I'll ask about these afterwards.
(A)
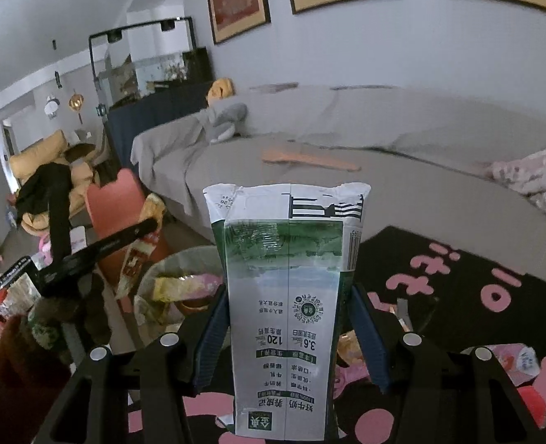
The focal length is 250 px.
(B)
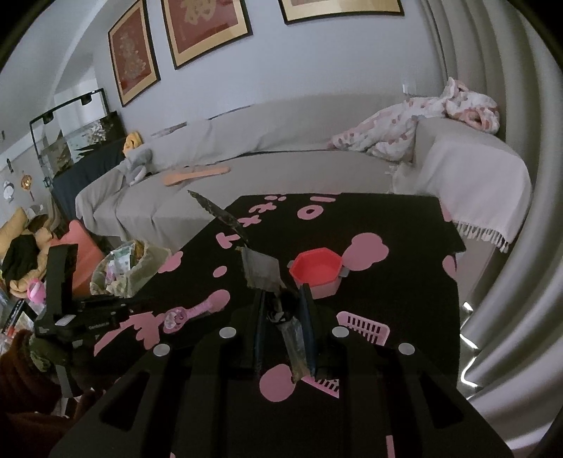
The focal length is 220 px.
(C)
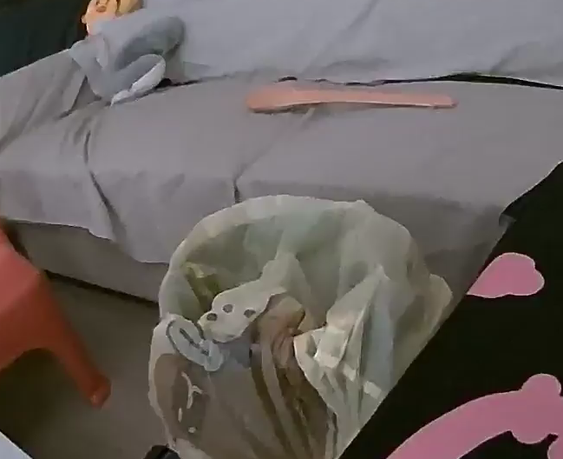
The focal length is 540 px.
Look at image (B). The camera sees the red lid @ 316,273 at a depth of 26.9 cm.
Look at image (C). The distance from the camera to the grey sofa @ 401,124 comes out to 92.5 cm.
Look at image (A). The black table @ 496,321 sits 23.0 cm from the camera.
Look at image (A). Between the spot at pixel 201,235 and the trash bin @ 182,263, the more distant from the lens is the spot at pixel 201,235.
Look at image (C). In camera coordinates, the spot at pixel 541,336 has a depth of 32.6 cm.
